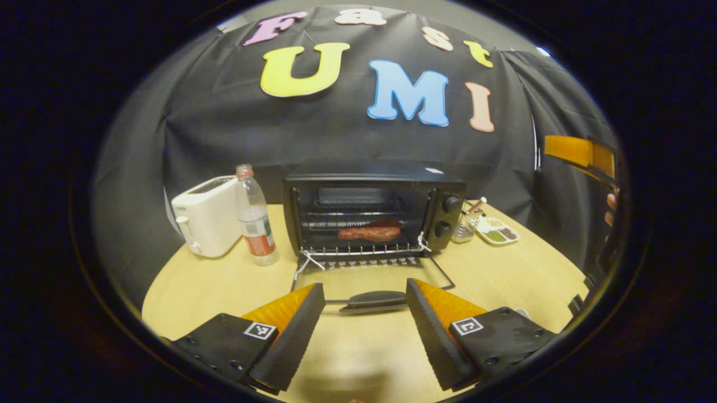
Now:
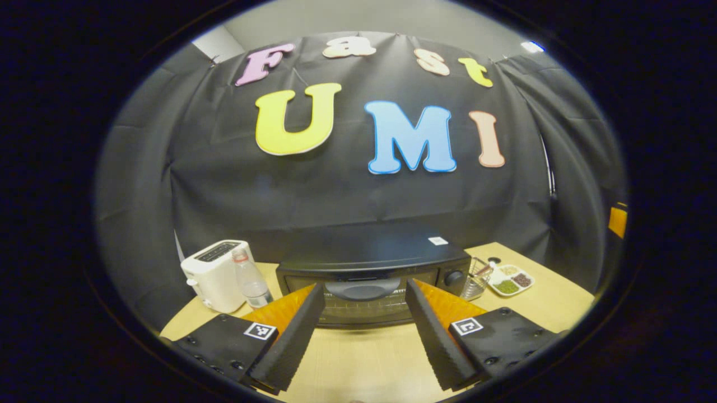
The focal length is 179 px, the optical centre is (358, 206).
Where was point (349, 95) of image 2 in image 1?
[356, 54]
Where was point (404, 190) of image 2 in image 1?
[399, 136]
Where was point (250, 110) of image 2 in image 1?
[257, 63]
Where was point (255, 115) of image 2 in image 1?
[261, 65]
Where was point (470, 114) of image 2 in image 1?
[467, 84]
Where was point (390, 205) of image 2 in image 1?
[384, 149]
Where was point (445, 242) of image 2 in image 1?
[440, 172]
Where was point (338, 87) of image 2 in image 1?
[347, 46]
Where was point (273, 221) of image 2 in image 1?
[268, 161]
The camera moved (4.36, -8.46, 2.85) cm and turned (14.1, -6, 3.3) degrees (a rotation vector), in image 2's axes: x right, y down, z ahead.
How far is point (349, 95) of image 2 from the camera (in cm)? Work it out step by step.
In image 1: (356, 54)
Lens distortion: too large to triangulate
Depth ≈ 57.9 cm
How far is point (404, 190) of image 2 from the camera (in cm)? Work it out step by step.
In image 1: (399, 136)
Lens distortion: too large to triangulate
Depth ≈ 64.5 cm
